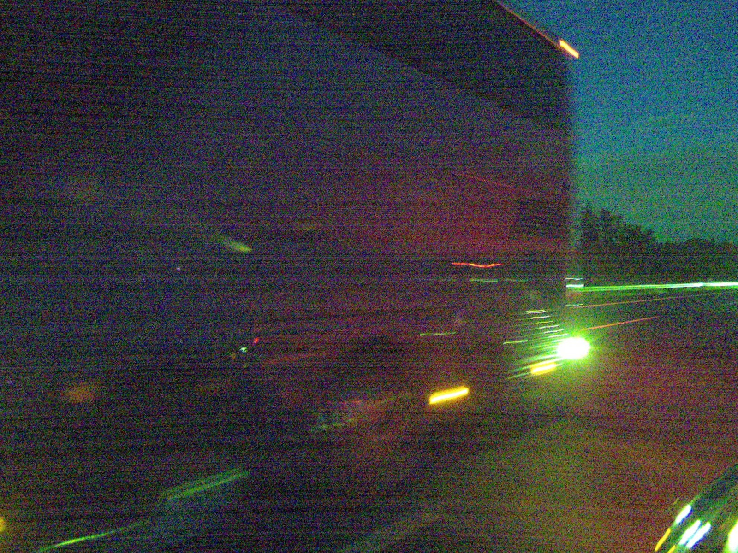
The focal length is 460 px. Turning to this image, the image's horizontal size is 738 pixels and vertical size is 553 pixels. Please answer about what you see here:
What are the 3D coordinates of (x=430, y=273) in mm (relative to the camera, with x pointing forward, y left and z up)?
(3314, -434, 25)

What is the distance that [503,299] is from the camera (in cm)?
401

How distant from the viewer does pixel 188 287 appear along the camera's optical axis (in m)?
2.07

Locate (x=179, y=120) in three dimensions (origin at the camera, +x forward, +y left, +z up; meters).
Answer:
(1.98, 0.84, 0.66)

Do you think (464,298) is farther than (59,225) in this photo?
Yes

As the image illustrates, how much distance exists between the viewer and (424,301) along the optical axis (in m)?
3.28

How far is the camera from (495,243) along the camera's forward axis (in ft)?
12.8

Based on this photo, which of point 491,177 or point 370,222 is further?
point 491,177

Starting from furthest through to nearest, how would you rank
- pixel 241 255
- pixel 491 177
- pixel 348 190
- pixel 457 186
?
pixel 491 177, pixel 457 186, pixel 348 190, pixel 241 255

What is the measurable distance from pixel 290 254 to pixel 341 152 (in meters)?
0.71

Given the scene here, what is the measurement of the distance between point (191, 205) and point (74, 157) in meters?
0.52

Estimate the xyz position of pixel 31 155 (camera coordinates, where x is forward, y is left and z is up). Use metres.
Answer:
(1.64, 1.27, 0.44)

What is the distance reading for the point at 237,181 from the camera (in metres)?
2.32

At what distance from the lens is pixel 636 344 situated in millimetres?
10163

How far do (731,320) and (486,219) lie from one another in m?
16.1

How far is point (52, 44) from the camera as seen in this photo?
1676 millimetres

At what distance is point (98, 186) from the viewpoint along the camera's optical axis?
6.02ft

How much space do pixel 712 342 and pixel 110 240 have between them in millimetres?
12235

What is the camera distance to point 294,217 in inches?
98.2

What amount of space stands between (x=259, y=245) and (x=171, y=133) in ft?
2.18

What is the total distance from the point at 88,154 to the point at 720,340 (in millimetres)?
12802

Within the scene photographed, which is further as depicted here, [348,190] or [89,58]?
[348,190]

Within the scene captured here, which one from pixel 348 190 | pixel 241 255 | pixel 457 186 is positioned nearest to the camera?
pixel 241 255
